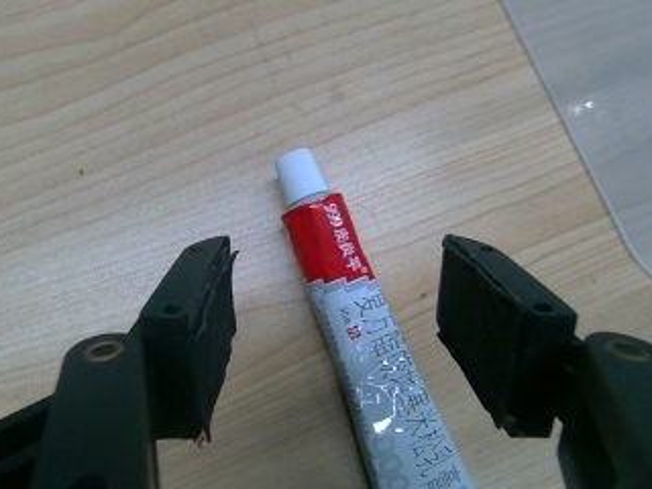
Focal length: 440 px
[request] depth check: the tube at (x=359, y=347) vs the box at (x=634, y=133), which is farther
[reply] box
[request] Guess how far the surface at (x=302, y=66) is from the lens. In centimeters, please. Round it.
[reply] 17
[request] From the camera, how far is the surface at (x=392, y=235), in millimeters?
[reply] 164
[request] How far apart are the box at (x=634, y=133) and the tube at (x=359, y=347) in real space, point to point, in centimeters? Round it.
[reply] 14
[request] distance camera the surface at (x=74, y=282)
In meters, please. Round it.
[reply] 0.14
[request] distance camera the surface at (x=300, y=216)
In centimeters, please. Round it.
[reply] 14
